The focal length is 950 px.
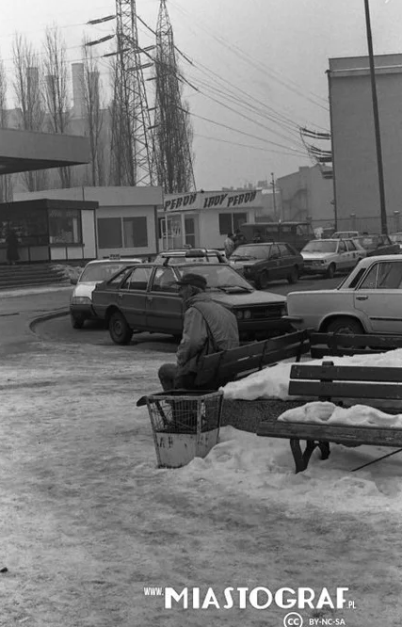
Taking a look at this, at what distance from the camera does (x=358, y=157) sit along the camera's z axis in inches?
2545

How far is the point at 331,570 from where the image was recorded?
477 cm

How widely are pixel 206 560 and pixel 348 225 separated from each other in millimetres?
58786

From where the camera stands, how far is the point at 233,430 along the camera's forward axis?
7894mm

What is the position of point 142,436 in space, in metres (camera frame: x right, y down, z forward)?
(-0.51, 1.08, 8.33)

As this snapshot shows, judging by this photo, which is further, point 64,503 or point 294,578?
point 64,503

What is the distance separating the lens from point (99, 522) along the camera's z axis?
5776mm

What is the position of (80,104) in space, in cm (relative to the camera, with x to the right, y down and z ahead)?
(-982, -1707, 7749)

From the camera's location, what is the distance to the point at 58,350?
16018 millimetres

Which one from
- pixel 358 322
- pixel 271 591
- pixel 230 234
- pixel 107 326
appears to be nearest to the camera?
pixel 271 591

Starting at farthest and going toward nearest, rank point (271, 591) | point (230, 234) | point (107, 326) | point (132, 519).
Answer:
point (230, 234)
point (107, 326)
point (132, 519)
point (271, 591)

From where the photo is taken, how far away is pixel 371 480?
6312mm

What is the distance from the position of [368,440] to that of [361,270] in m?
7.75

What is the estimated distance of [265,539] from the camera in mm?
5316

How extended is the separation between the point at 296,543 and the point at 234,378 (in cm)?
380

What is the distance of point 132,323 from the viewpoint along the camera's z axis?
16681 mm

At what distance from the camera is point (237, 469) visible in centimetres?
680

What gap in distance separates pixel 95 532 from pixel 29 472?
1.73 metres

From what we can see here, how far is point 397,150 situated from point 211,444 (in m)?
60.2

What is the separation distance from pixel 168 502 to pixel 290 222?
147ft

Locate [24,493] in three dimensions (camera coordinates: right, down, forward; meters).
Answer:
(-1.22, 1.25, 6.56)

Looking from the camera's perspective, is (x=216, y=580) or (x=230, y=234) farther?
(x=230, y=234)

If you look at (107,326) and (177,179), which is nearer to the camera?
(107,326)
